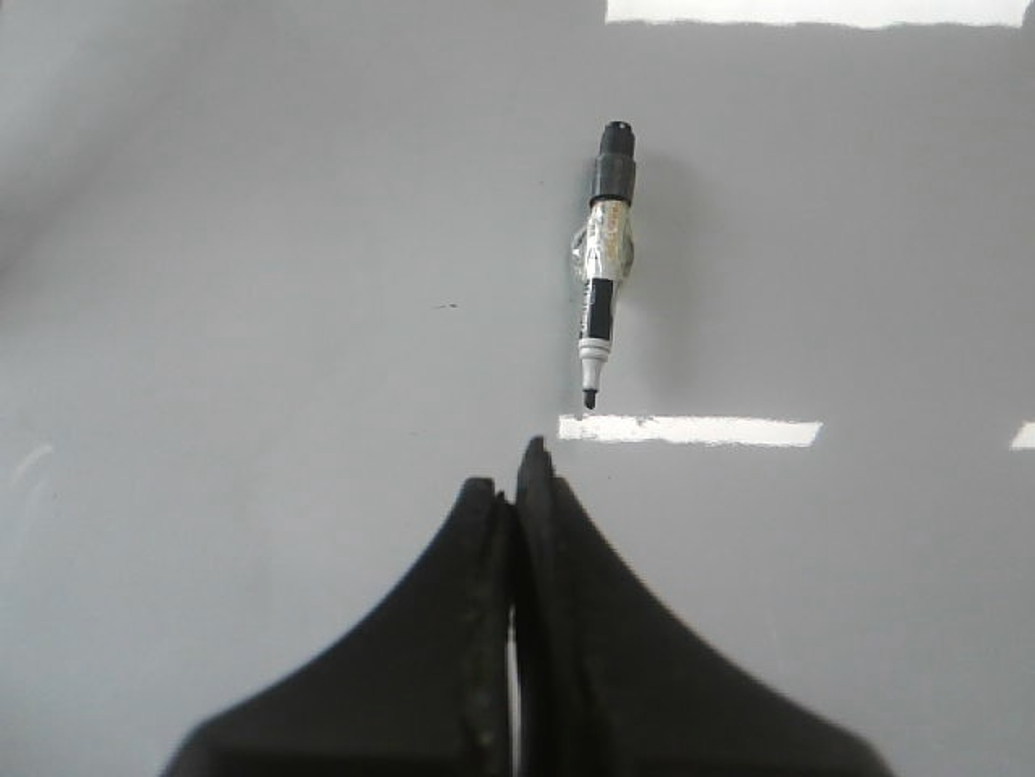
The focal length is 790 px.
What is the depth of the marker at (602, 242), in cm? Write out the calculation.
True size: about 12.8 cm
Endpoints: (599, 391), (605, 127)
Size in pixels = sqrt((605 - 599)^2 + (391 - 127)^2) = 264 px
Depth = focal length * true size / size in pixels = 790 * 12.8 / 264 = 38.3 cm
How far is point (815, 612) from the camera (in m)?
0.355
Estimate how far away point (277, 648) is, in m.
0.349
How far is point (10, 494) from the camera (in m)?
0.361
